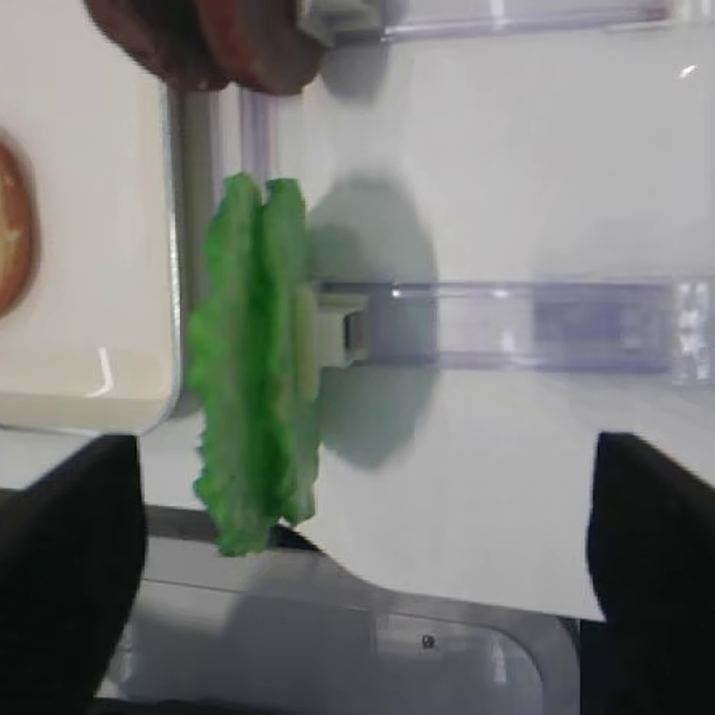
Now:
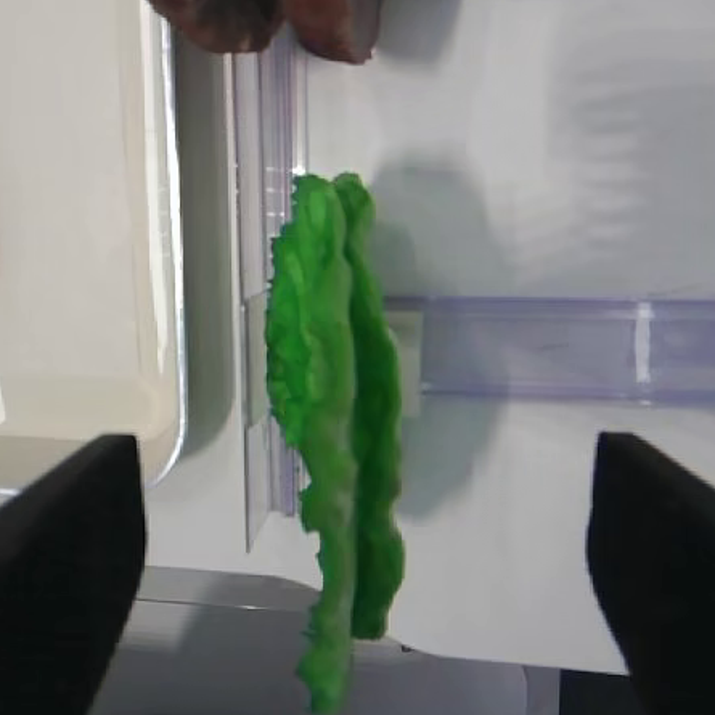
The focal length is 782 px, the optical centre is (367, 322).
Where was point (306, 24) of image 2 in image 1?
[226, 66]
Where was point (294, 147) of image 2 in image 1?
[269, 167]
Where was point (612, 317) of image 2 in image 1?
[520, 299]
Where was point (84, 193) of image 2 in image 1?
[114, 205]
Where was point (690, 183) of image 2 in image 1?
[576, 187]
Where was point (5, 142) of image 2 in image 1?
[58, 168]
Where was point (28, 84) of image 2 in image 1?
[75, 124]
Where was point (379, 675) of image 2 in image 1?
[403, 666]
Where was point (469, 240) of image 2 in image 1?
[404, 237]
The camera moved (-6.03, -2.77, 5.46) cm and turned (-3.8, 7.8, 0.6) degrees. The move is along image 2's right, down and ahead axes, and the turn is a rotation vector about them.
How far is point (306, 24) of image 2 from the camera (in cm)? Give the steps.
Same point in image 1: (226, 66)
Lens distortion: small
Corrected for the turn = (226, 66) rotated by (3.8, -7.8, -0.6) degrees = (104, -1)
Parallax in x = 104 - 306 = -202 px
Pixels from centre = 104 - 367 = -263 px
Depth = (focal length × move right - pixels from centre × move ahead) / parallax = (782 × (-6.03) - (-263) × 5.46) / (-202) = (-4715.46 - (-1435.98)) / (-202) = -3279.48 / (-202) = 16.2 cm
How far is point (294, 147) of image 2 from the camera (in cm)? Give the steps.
Same point in image 1: (269, 167)
Lens distortion: small
Corrected for the turn = (269, 167) rotated by (3.8, -7.8, -0.6) degrees = (154, 109)
Parallax in x = 154 - 294 = -140 px
Pixels from centre = 154 - 367 = -213 px
Depth = (focal length × move right - pixels from centre × move ahead) / parallax = (782 × (-6.03) - (-213) × 5.46) / (-140) = (-4715.46 - (-1162.98)) / (-140) = -3552.48 / (-140) = 25.4 cm
